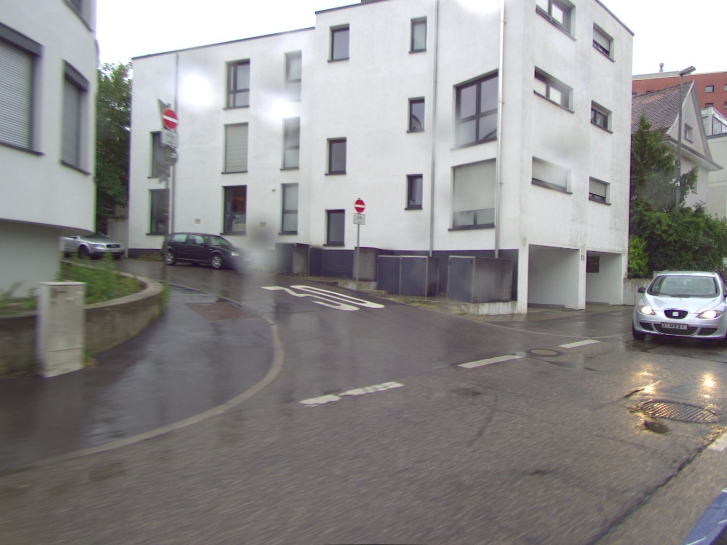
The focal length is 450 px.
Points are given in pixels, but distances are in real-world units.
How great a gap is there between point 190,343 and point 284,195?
1420 centimetres

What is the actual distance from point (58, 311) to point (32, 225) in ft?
12.8

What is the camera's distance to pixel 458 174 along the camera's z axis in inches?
627

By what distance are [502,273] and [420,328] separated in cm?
475

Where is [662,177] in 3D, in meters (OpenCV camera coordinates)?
(13.58, -4.14, 20.11)

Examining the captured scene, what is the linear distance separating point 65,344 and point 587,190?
16.6 metres

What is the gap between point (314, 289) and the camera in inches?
543

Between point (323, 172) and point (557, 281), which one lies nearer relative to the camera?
point (557, 281)

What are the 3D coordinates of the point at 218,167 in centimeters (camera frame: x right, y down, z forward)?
(-681, -476, 2141)

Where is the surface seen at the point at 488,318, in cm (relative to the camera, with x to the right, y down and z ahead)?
(331, 116, 1184)

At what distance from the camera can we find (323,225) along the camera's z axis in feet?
60.3

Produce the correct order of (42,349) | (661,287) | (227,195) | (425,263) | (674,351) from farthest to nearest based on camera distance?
(227,195) → (425,263) → (661,287) → (674,351) → (42,349)

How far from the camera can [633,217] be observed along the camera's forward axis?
67.7ft

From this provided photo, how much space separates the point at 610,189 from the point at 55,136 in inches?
724

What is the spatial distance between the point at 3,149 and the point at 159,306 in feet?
10.6

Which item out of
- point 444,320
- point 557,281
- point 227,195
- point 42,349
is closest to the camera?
point 42,349

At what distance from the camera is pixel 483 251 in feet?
48.8

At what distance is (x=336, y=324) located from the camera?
9.28 meters

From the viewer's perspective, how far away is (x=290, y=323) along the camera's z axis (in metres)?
8.92

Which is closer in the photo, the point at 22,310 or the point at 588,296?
the point at 22,310

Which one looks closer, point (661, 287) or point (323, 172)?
point (661, 287)

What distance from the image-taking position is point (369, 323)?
9567mm

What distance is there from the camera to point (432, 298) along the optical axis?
43.1 feet
